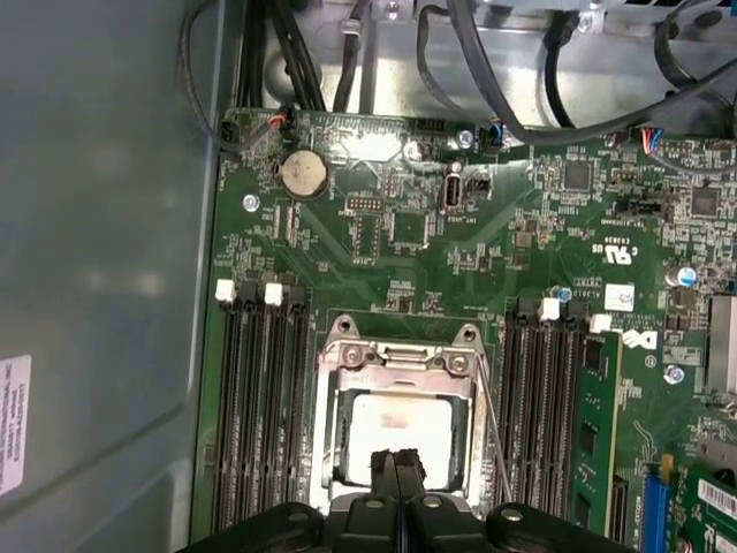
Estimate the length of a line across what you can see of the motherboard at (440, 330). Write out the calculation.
Actual size ~ 22.7 cm
Edges: (206, 324), (729, 339)
Size in pixels = sqrt((729 - 206)**2 + (339 - 324)**2) = 523 px
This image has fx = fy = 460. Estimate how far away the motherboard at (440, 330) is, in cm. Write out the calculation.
Distance from the camera = focal length * actual size / size in pixels = 460 * 22.7 / 523 = 20.0 cm
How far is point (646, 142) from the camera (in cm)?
18.7
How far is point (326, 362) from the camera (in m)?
0.202
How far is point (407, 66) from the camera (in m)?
0.221
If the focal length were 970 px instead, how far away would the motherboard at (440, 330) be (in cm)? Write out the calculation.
Distance from the camera = focal length * actual size / size in pixels = 970 * 22.7 / 523 = 42.1 cm
